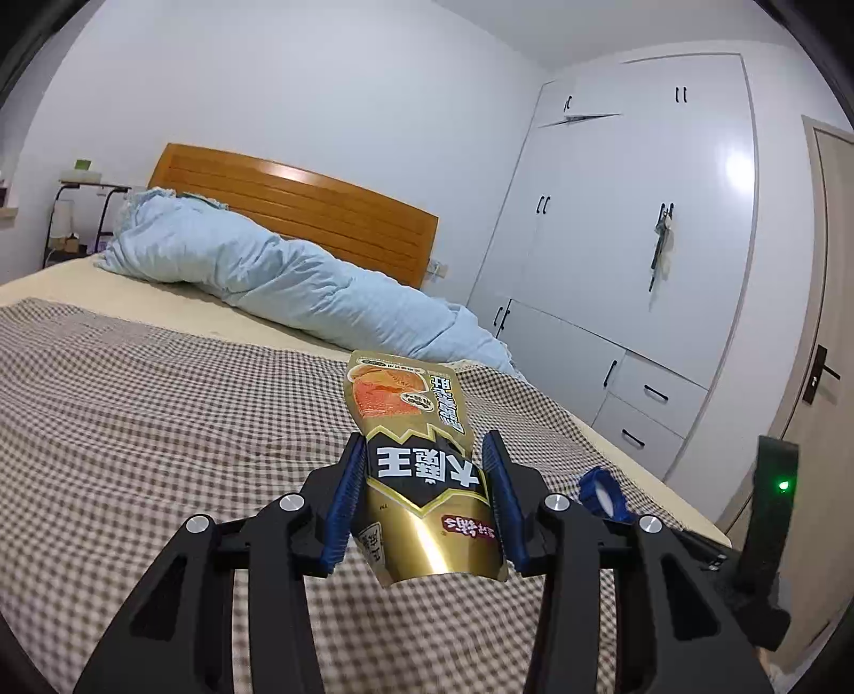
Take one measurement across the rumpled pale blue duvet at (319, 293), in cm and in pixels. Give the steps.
Physical size ≈ 21.0 cm
Endpoints: (307, 333), (332, 255)
Size in the image = sqrt((332 - 307)^2 + (333 - 255)^2) = 82 px
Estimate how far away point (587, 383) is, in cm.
135.5
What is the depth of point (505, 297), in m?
1.96
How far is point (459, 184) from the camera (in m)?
1.95
